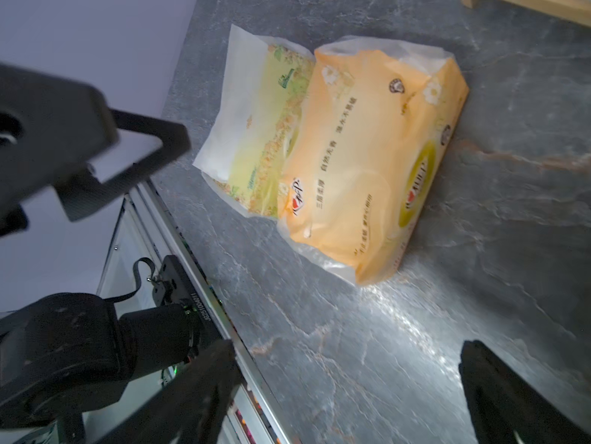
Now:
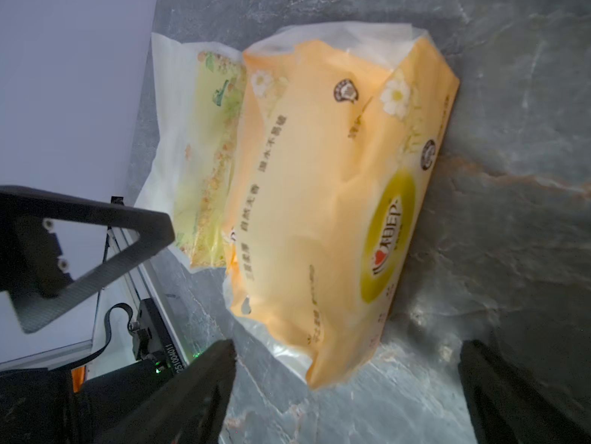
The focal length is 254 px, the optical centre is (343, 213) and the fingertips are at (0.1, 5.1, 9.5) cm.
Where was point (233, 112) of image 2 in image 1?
[296, 94]
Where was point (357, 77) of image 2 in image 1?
[404, 78]
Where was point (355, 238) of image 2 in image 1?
[402, 177]
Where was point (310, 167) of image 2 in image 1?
[373, 131]
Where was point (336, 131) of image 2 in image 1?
[392, 110]
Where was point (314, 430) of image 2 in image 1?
[337, 343]
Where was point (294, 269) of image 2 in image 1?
[357, 197]
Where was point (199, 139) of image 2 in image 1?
[262, 112]
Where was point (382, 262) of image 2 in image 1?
[411, 201]
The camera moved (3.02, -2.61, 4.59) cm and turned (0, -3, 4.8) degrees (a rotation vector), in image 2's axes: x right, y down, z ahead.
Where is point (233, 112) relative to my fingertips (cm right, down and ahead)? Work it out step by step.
In image 1: (296, 94)
Lens distortion: small
With the camera's turn undone = (296, 94) rotated by (0, 3, -4.8) degrees = (300, 99)
Parallax in x = 300 - 233 = 67 px
Pixels from centre = 300 - 343 = -43 px
Depth = (focal length * move right - pixels from centre * move ahead) / parallax = (254 * 3.02 - (-43) * 4.59) / 67 = (767.08 - (-197.37)) / 67 = 964.45 / 67 = 14.4 cm
Right of the camera ≈ -6.2 cm
Down from the camera ≈ -5.3 cm
From the fingertips = (right, down, depth) - fingertips = (-6.2, -5.3, 14.4) - (0.1, 5.1, 9.5) = (-6.3, -10.4, 4.9) cm
Would closing now pinch that exact spot? no
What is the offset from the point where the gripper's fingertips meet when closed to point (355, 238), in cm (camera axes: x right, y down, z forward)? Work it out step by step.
In image 1: (402, 177)
Lens distortion: small, but non-square pixels can throw off triangulation
Depth by eye ≈ 8.0 cm
Right of the camera = (x - centre x) * depth / focal length = (355 - 343) * 8.0 / 254 = 0.4 cm
Down from the camera = (y - centre y) * depth / focal length = (238 - 213) * 8.0 / 254 = 0.8 cm
From the fingertips = (right, down, depth) - fingertips = (0.4, 0.8, 8.0) - (0.1, 5.1, 9.5) = (0.3, -4.3, -1.5) cm
Would closing now pinch that exact spot? no
